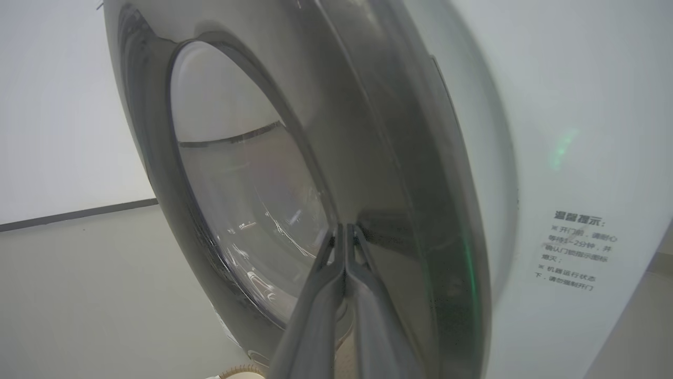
(1) please estimate depth for pixel <517, 183>
Tell me briefly.
Solution: Estimated at 15.6 cm.
(2) From where this photo was taken, how far away is pixel <605, 352>? Tell me briefly.
Solution: 15.0 cm, roughly.
(3) From this vantage point, how far off is pixel <513, 362>? Tell me briefly.
Solution: 19.4 cm from the camera.
(4) What's the camera depth reading for pixel <617, 116>? Answer in a sentence.
Solution: Its depth is about 10.7 cm.
(5) How far is pixel <582, 320> located from pixel <513, 362>? Tell me briefly.
Solution: approx 6.7 cm
(6) How far off is pixel <497, 136> from whoever took this picture? Tell me briefly.
Solution: Close to 15.3 cm.
(7) Estimate how far from the lens pixel <550, 218> is. Tell me briefly.
Solution: Roughly 14.3 cm.
(8) Estimate depth: pixel <582, 320>. Answer in a sentence.
Solution: The depth is 15.2 cm.
